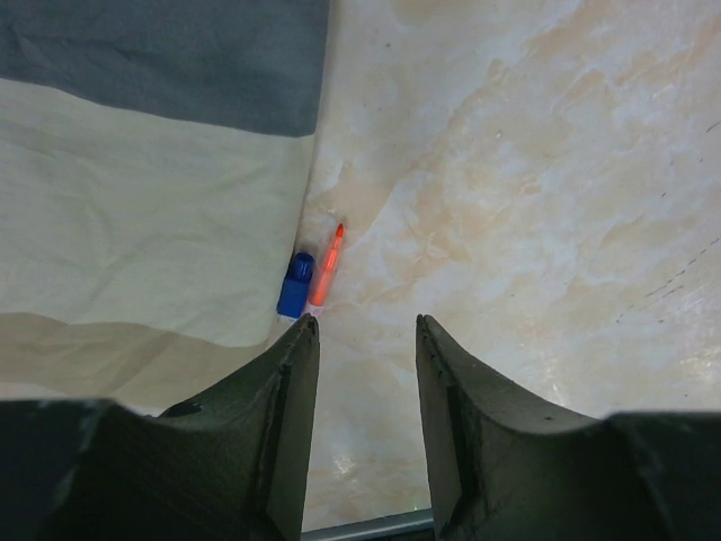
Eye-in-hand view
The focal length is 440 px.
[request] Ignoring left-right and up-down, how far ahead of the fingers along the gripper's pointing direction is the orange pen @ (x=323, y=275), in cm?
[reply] 6 cm
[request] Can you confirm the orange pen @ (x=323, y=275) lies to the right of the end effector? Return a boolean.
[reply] False
